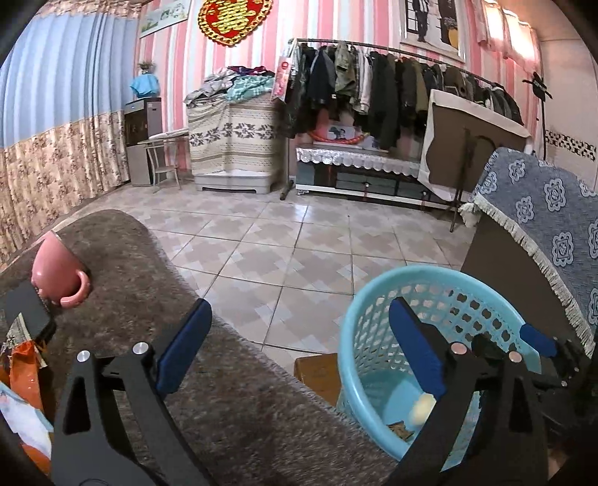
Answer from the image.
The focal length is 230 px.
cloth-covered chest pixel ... (x=230, y=138)
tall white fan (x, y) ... Not in the image
